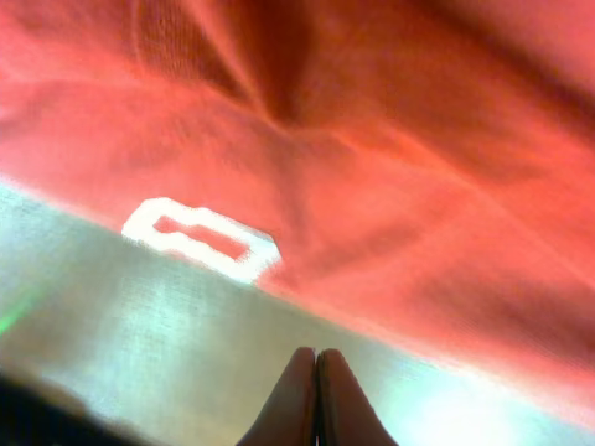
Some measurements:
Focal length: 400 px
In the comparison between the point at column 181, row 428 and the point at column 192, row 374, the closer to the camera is the point at column 192, row 374.
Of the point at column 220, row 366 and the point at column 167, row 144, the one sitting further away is the point at column 220, row 366.
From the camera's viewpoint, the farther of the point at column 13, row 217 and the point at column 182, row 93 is the point at column 13, row 217.
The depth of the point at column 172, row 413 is 221 millimeters.
